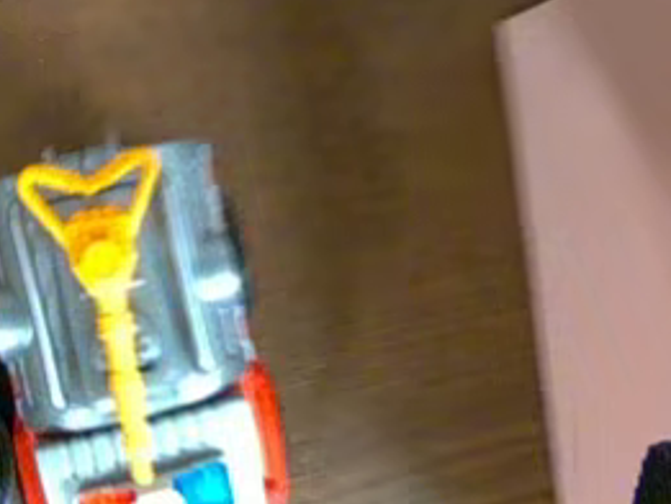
The distance between the lens and pixel (122, 137) is 22.1 cm.
The distance between the camera and pixel (286, 384) comes out to 23.4 cm.
Between pixel (656, 279) and pixel (219, 127), the one more in the foreground is pixel (656, 279).
Of pixel (47, 312) and pixel (42, 147), the more remote from the camera is pixel (42, 147).
The distance of pixel (656, 279) from pixel (122, 137) is about 13.6 cm.
The distance between the camera and pixel (327, 448) comes out to 23.7 cm.
In the real scene, pixel (286, 384) and pixel (219, 127) are separated by 7.4 cm, point to point.
